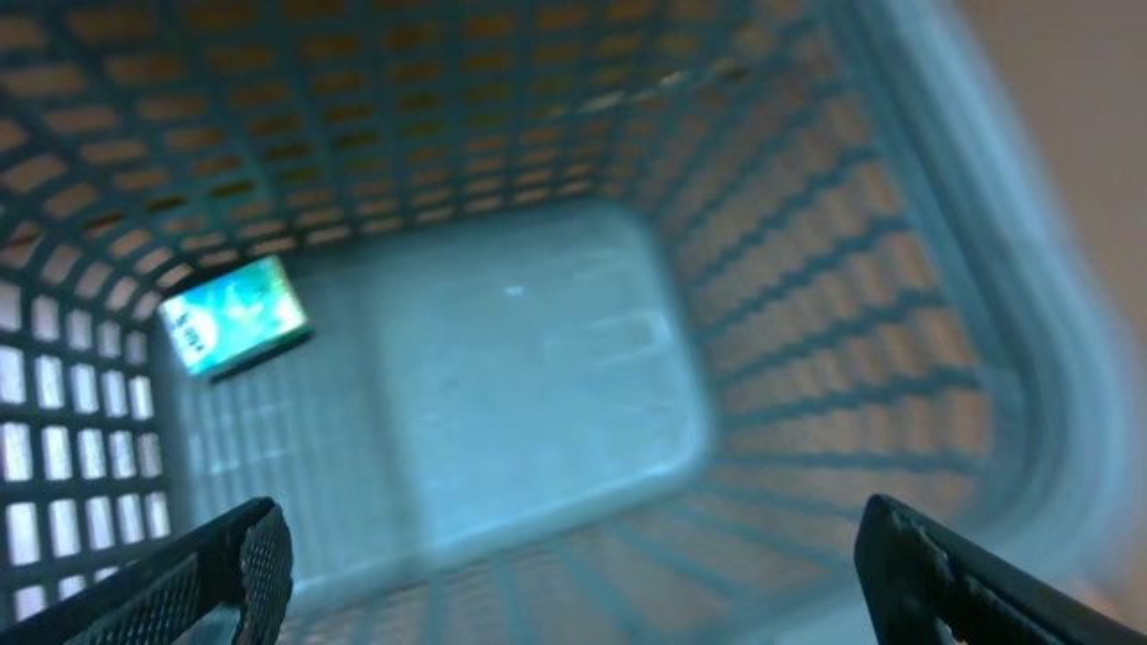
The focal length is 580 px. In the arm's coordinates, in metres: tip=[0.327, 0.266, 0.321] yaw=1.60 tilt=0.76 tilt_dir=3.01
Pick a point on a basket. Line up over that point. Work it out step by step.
Basket: pixel (1004, 359)
Going straight down, the gripper lands at: (499, 506)
Gap right in the image ≈ 0.167 m
Gap up in the image ≈ 0.053 m
Image right, in the arm's axes = (cos(yaw), sin(yaw)) = (cos(1.60), sin(1.60)) = (-0.029, 1.000)
Image up, in the arm's axes = (-sin(yaw), cos(yaw)) = (-1.000, -0.029)
Move = gap right × image right + gap up × image up = 0.167 × (-0.029, 1.000) + 0.053 × (-1.000, -0.029) = (-0.058, 0.165) m
Target = tip + move = (0.327, 0.266) + (-0.058, 0.165) = (0.269, 0.431) m
Length of the move = √((-0.058)² + 0.165²) = 0.175 m
Already lined up (within 0.02 m)? 0.175 ≥ 0.02, so no
